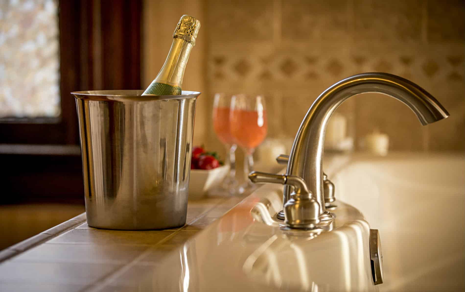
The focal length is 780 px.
Question: Teleop here, how wide is the bottle cork cap at (x=187, y=29) so I can set the jaws?
Answer: 33 mm

Question: will need to grip the stainless steel ice bucket at (x=135, y=157), how wide is it
Answer: 191 mm

Question: I'd like the distance from the camera to the stainless steel ice bucket at (x=135, y=157).
Answer: 1066 mm

Question: Give me a length estimate for the wine glass at (x=225, y=139).
Answer: 224 mm

Question: length the metal overflow plate at (x=376, y=256) please
Answer: 85 mm

Question: what depth is the bottle cork cap at (x=187, y=29) at
Answer: 1134 mm

